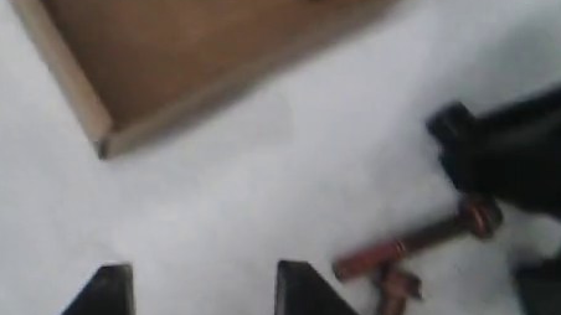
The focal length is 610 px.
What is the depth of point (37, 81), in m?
0.235
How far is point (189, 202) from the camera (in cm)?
23.6
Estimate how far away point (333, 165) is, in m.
0.250
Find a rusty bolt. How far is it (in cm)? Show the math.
Location: (479, 217)
Endpoints: (346, 256), (500, 211)
Apparent size = sqrt((500 - 346)^2 + (256 - 211)^2) = 160 px
True size ≈ 6.3 cm
Distance = focal length * true size / apparent size = 610 * 6.3 / 160 = 24.0 cm
